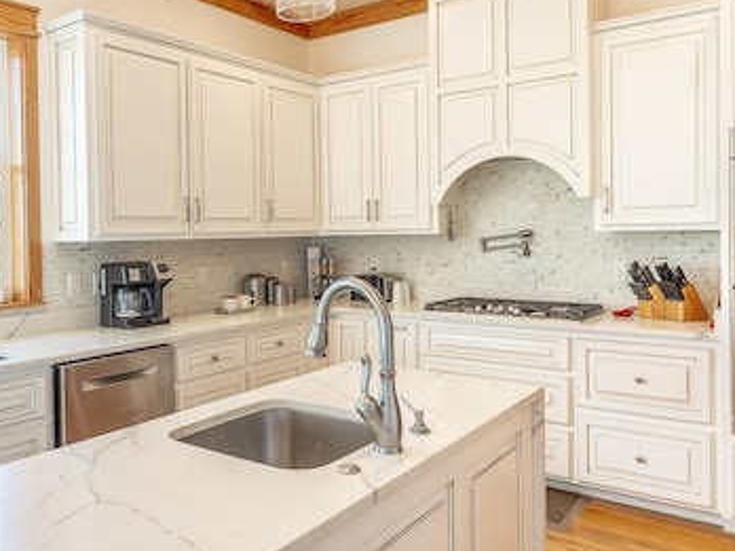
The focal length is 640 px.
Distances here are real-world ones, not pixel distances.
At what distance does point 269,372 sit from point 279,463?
74.2 inches

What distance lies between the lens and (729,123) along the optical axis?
291 cm

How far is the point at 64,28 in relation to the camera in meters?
2.89

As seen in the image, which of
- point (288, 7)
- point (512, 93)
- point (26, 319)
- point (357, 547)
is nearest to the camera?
point (357, 547)

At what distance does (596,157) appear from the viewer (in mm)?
3425

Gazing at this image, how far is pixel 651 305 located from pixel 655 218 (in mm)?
447

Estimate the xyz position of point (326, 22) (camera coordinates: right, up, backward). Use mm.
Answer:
(-323, 1916, -4680)

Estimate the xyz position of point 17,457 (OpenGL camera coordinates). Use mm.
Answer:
(-1373, -710, -2403)

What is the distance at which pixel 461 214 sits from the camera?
13.7 ft

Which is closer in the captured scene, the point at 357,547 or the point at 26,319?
the point at 357,547

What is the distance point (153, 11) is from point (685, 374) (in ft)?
11.0

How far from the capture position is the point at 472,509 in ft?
5.43

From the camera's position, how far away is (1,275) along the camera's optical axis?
294 cm

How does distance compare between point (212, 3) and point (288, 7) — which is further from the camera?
point (212, 3)

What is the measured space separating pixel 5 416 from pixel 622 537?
268cm

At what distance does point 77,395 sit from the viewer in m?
2.56

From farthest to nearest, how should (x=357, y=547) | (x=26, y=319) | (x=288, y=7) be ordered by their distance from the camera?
(x=26, y=319)
(x=288, y=7)
(x=357, y=547)

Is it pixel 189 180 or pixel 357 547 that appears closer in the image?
pixel 357 547

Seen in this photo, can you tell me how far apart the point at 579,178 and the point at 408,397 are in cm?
198

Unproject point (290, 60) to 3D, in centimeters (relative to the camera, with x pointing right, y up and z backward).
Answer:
(-59, 162, -464)

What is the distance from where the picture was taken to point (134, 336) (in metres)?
2.96

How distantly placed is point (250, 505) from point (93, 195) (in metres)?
2.19

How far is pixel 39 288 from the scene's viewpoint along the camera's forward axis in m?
2.99
